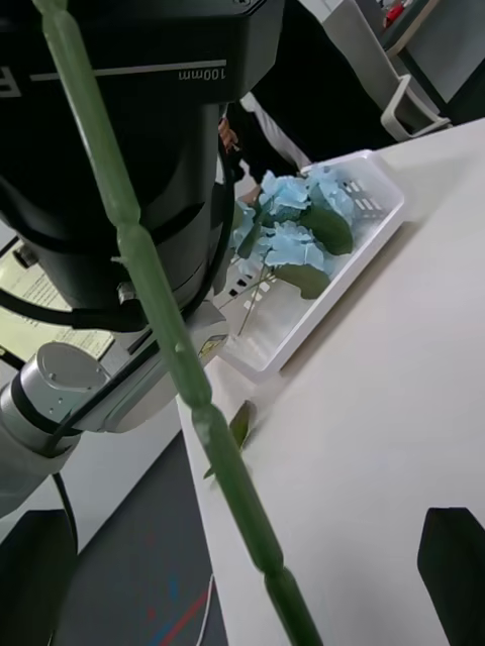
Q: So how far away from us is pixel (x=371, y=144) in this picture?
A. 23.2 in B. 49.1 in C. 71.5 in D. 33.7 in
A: B
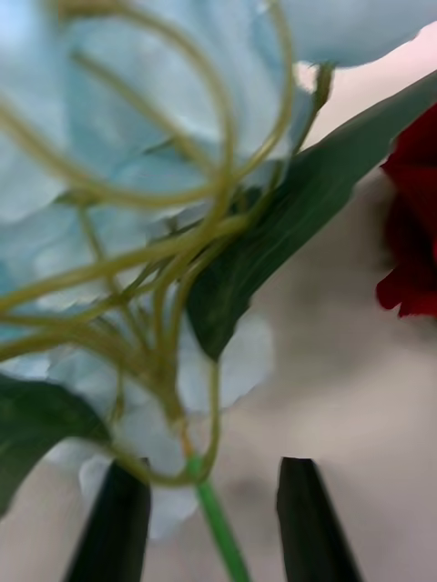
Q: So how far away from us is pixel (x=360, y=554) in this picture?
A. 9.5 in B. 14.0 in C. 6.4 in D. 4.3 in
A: D
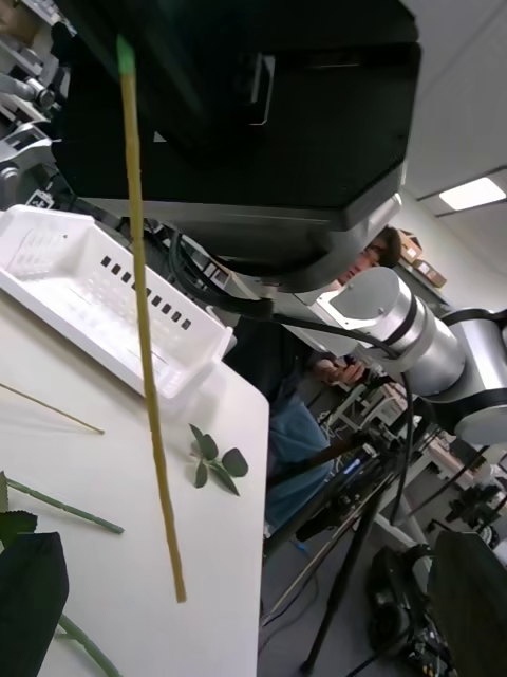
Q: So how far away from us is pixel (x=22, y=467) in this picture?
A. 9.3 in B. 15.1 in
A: B
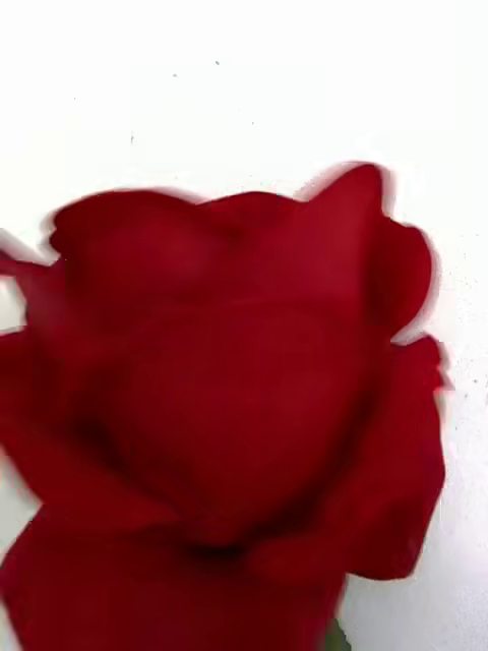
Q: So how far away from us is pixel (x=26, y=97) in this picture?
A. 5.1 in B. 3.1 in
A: A
